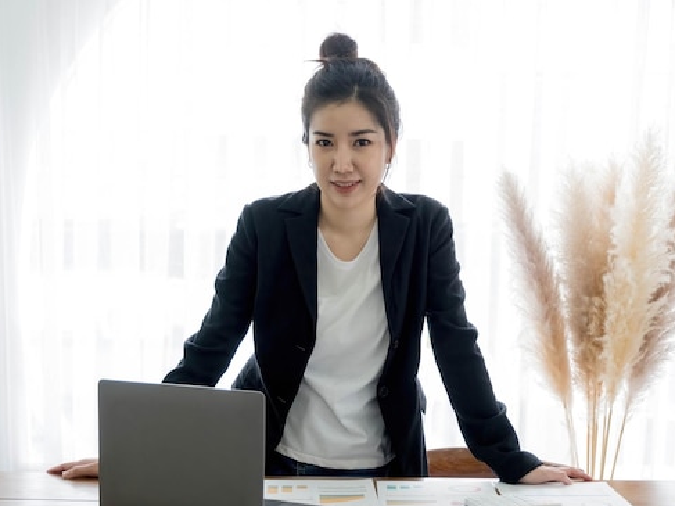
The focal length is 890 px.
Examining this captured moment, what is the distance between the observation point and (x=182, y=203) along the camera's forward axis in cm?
330

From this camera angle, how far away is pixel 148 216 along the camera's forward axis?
10.8ft

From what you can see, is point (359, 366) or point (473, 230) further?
point (473, 230)

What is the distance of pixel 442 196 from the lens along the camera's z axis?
10.8ft

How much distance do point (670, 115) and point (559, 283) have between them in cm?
104

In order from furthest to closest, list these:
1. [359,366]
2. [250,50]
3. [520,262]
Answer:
1. [250,50]
2. [520,262]
3. [359,366]

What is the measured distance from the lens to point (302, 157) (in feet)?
10.7

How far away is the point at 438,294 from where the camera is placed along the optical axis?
1.95 metres

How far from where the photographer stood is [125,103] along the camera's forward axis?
10.8ft

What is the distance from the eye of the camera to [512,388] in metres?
3.37

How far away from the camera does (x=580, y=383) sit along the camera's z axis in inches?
105

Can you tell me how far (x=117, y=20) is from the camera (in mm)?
3267

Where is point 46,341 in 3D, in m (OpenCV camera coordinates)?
(-1.09, 0.33, 3.35)

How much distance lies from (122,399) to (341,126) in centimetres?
71

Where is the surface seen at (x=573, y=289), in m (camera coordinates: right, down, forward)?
(0.69, 0.10, 2.59)

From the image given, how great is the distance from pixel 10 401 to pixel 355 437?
6.33ft

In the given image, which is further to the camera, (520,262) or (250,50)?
(250,50)

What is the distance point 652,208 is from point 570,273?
0.29 meters

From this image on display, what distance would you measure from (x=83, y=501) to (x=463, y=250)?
1991 millimetres

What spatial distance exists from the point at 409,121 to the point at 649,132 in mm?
967

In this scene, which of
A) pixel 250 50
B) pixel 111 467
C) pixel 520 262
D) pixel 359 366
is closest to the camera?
pixel 111 467

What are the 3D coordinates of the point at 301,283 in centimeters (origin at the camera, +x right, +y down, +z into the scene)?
(-8, 7, 193)

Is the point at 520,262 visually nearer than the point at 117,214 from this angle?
Yes
